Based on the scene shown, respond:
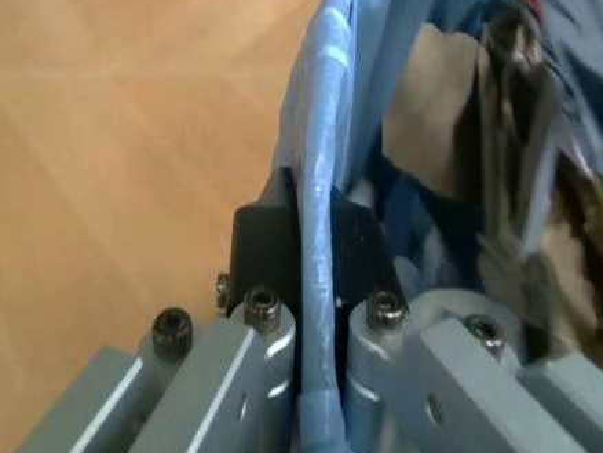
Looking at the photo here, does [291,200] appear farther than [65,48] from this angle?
No

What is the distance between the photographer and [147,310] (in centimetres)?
50.7

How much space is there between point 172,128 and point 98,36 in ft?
0.71

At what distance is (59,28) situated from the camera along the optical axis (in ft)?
2.33

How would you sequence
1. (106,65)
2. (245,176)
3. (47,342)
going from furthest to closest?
(106,65)
(245,176)
(47,342)

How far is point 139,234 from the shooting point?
0.55 meters

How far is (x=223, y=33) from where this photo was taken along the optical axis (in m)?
0.73

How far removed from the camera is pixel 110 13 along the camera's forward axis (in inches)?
28.90

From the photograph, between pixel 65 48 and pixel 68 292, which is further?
pixel 65 48

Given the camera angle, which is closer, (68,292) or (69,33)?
(68,292)

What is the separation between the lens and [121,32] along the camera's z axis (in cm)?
71.4

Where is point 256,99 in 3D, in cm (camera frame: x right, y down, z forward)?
(-6.9, -14.4, 66.4)

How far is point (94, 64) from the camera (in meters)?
0.68

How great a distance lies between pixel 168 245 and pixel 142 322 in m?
0.08

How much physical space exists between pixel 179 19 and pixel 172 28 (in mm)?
20

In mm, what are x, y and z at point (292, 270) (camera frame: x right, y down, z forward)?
(-2, 7, 102)

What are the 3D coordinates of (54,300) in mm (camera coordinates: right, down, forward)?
(-291, 66, 501)

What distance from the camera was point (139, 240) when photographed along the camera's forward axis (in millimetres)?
546

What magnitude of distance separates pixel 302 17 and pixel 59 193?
449 millimetres

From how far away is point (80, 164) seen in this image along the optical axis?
59.1 cm

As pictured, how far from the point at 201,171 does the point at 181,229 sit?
73 mm

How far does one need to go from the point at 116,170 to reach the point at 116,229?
0.245 feet

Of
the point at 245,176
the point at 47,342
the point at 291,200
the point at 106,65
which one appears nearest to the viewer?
the point at 291,200
